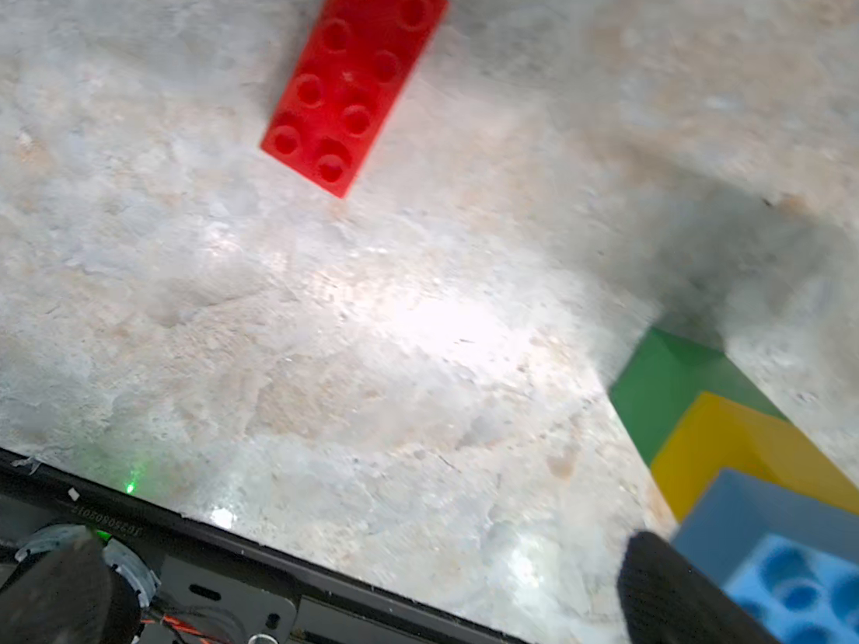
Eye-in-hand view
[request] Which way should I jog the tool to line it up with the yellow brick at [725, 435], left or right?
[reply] That's right.
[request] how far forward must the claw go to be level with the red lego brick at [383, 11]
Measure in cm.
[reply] 10.1 cm ahead.
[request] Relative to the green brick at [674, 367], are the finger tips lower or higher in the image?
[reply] The finger tips are lower in the image.
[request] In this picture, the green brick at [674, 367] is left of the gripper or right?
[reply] My answer: right.
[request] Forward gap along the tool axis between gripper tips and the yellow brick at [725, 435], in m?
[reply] Something like 0.046 m.
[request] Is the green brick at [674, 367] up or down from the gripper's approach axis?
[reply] Move the gripper down.
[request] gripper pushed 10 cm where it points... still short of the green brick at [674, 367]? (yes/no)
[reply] No.
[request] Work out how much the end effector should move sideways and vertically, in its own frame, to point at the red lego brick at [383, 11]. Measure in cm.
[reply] It's 0.6 cm right and 7.9 cm up.
